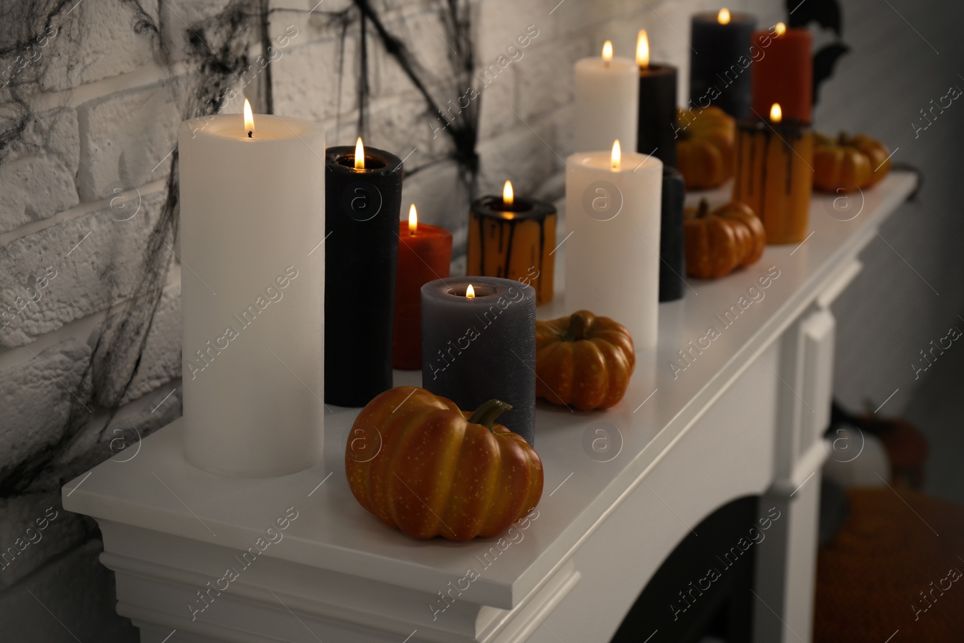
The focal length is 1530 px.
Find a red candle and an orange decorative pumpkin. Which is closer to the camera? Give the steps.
Red candle: at (410, 282), depth ≈ 90.4 cm
Orange decorative pumpkin: at (440, 466), depth ≈ 73.0 cm
Depths: 73.0 < 90.4
Closer to the camera: orange decorative pumpkin
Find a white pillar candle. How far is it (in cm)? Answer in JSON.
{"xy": [253, 293], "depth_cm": 76.4}
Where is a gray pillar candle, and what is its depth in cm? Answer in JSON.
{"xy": [483, 346], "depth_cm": 79.1}
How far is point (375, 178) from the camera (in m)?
0.810
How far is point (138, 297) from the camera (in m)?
0.851
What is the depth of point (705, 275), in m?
1.093
